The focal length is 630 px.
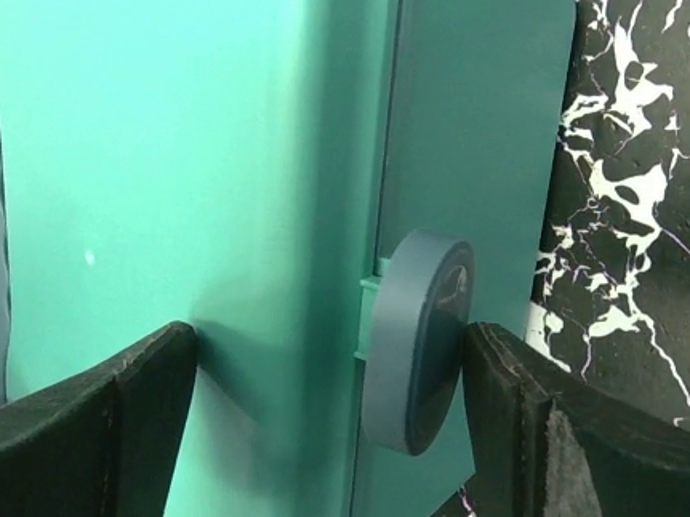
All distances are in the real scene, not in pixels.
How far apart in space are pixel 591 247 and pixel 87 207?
0.590ft

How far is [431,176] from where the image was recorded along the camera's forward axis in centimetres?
16.6

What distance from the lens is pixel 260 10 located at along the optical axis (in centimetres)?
12.6

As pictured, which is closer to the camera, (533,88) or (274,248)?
(274,248)

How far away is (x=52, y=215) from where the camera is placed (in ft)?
0.609

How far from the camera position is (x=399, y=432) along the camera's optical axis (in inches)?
5.19

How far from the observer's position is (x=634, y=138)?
0.740 ft

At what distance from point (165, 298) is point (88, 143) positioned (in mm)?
48

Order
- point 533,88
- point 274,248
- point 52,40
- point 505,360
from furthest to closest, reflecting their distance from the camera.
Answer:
point 533,88
point 52,40
point 274,248
point 505,360

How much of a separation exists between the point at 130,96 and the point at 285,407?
83mm

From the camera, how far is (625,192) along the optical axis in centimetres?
23.1

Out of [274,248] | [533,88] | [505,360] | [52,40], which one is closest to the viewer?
[505,360]

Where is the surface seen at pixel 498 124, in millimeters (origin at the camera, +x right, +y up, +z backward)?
(48, 42, -195)

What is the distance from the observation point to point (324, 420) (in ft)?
0.494

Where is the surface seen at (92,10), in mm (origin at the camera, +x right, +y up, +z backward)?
(-63, 62, -157)

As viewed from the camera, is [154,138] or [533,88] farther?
[533,88]

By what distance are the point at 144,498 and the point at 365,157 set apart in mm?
81

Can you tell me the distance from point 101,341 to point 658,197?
0.633 ft

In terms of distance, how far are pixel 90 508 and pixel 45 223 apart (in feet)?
0.406

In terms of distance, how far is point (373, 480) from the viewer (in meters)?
0.177

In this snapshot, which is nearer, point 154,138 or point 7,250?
point 154,138

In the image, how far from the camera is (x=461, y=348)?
0.153 m

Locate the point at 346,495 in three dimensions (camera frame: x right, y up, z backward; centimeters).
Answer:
(0.0, -6.3, -16.6)
